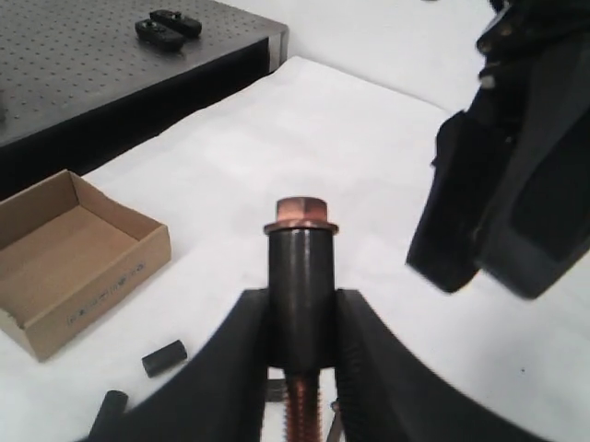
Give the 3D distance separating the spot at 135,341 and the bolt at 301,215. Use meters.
0.341
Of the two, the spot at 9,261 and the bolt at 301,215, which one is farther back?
spot at 9,261
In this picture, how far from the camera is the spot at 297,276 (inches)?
4.4
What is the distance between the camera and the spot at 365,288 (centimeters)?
47.1
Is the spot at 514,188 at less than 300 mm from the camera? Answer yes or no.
Yes
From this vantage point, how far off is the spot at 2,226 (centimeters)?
45.6
